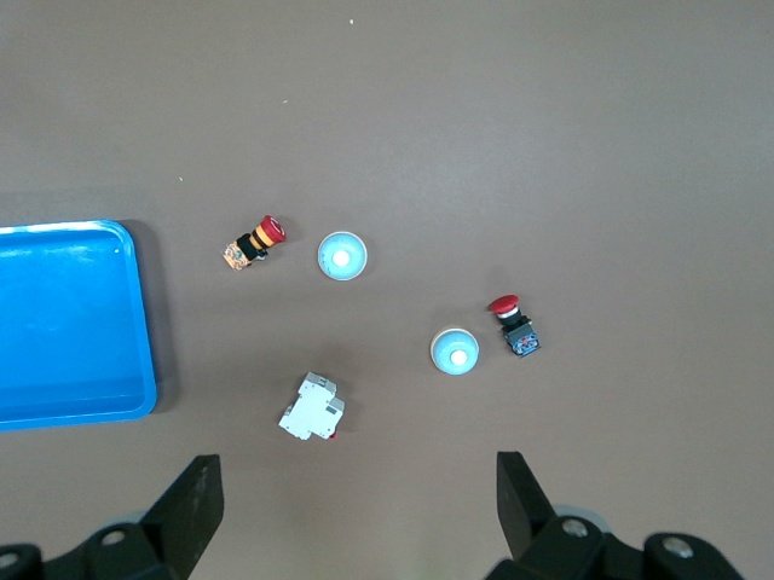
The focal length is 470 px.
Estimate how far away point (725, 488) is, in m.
0.681
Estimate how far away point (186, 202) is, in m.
0.607
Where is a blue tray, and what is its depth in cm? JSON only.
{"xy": [76, 365], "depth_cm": 63.1}
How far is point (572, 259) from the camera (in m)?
0.629
